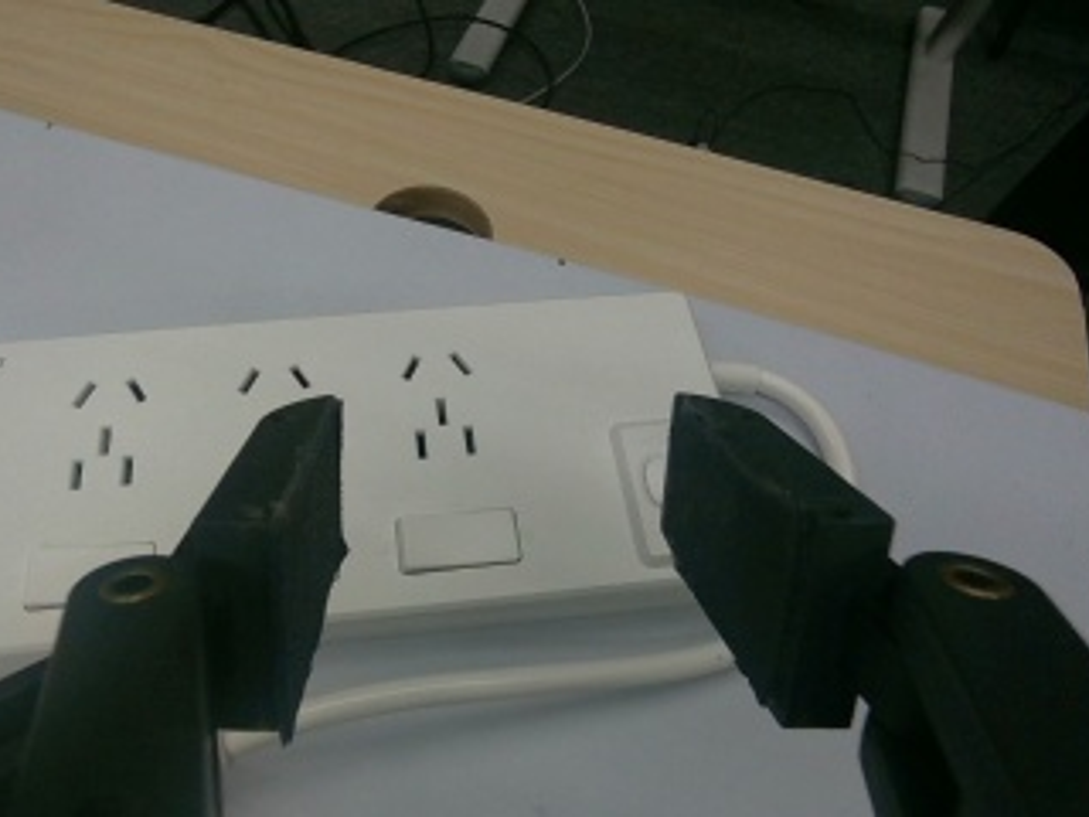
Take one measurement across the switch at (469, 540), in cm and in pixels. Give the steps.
Real size ≈ 2.8 cm
Endpoints: (401, 546), (516, 536)
Size in pixels = √((516 − 401)² + (546 − 536)²) = 115 px
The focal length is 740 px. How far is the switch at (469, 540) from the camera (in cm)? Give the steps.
Depth = focal length × real size ÷ size in pixels = 740 × 2.8 ÷ 115 = 18.0 cm
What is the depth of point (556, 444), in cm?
19.3
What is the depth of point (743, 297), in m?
0.279
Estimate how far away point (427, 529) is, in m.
0.181
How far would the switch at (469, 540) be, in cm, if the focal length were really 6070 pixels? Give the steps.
Depth = focal length × real size ÷ size in pixels = 6070 × 2.8 ÷ 115 = 147.8 cm
